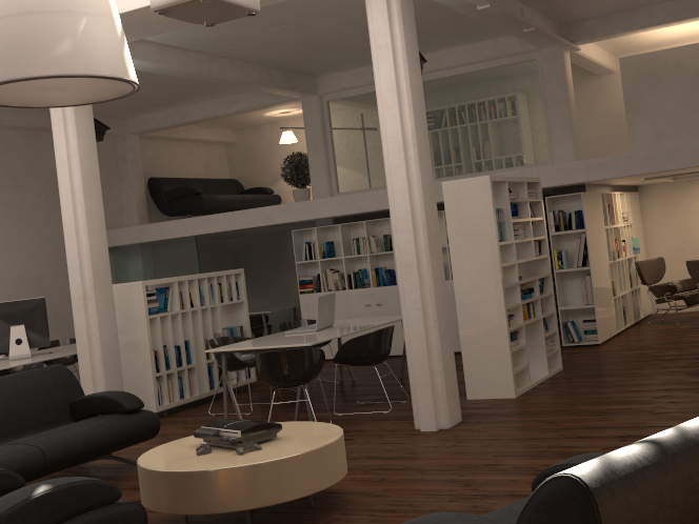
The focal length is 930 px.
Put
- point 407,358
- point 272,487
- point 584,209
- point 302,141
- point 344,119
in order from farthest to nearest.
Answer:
point 302,141, point 344,119, point 584,209, point 407,358, point 272,487

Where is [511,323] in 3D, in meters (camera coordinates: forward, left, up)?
(11.83, -2.06, -0.78)

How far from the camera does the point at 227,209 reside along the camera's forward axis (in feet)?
69.1

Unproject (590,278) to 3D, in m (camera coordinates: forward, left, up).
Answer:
(14.94, -3.88, -0.26)

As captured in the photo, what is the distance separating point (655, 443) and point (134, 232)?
1634 cm

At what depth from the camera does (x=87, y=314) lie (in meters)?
12.2

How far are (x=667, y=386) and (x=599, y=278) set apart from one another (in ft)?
15.5

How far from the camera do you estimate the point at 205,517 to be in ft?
25.0

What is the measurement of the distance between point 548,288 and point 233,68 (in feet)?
20.8

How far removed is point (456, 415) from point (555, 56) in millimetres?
7734

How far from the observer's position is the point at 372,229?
17.0 metres

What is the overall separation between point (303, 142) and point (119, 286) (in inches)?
402

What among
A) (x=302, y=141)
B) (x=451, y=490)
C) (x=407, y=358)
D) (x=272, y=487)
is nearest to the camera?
(x=272, y=487)

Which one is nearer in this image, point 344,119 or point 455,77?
point 455,77

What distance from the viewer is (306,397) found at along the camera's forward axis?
11.3 meters

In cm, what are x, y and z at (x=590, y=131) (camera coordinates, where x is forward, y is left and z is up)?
(1913, -499, 272)

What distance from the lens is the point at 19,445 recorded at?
8595 mm

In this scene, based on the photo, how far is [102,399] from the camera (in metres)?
9.85

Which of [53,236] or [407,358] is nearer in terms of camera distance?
[407,358]

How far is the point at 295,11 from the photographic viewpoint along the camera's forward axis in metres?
12.7

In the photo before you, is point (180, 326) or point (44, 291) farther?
point (44, 291)

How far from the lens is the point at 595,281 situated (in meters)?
15.0

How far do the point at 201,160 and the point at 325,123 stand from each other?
5.85m
